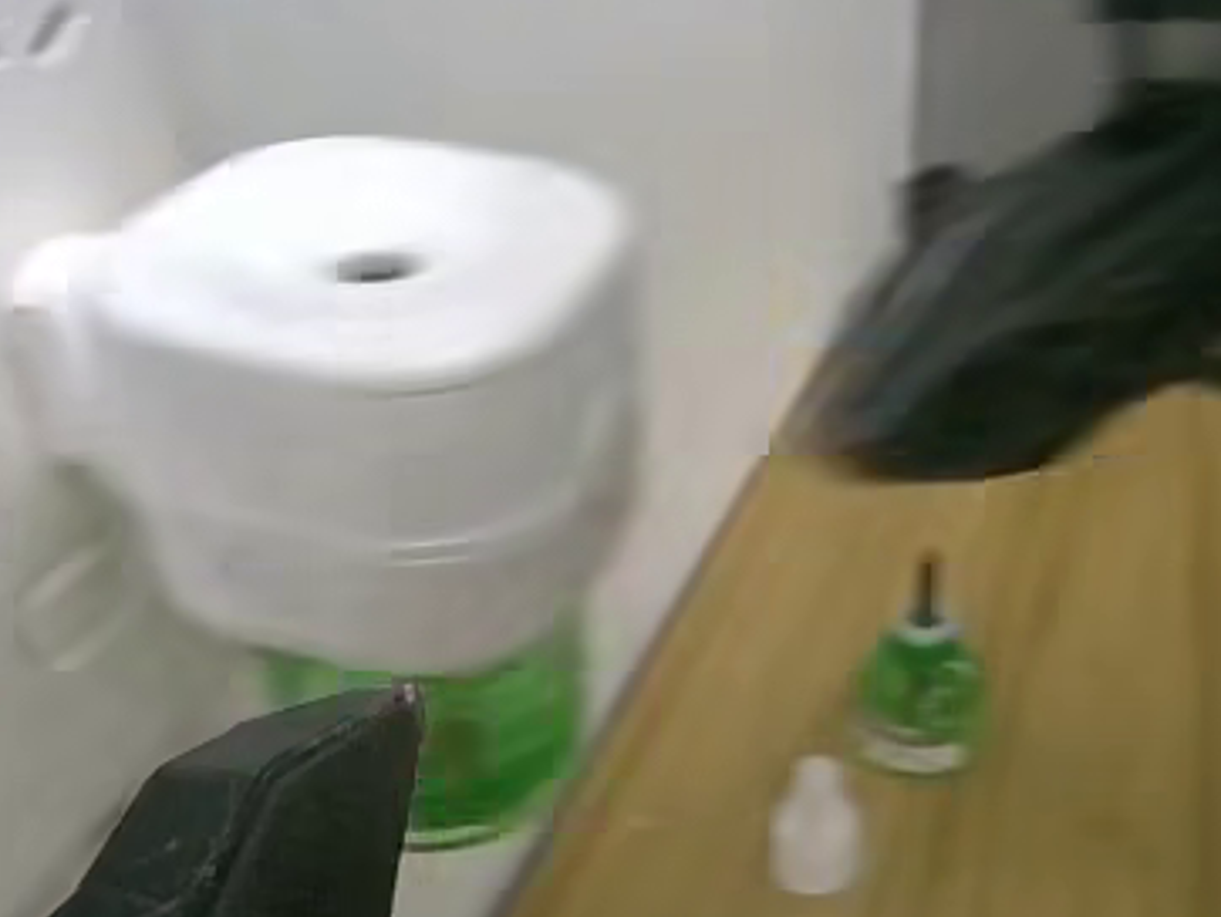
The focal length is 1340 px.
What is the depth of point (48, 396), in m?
0.17
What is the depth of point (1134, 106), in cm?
16.6
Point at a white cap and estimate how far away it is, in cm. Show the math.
Pixel: (811, 824)
Opposite edges: (770, 825), (861, 825)
Apparent size = 861 - 770 = 91 px
True size ≈ 2.9 cm
Distance = focal length × true size / apparent size = 1340 × 2.9 / 91 = 42.7 cm
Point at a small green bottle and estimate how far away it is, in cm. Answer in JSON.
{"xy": [922, 692], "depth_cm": 45.6}
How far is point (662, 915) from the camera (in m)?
0.41
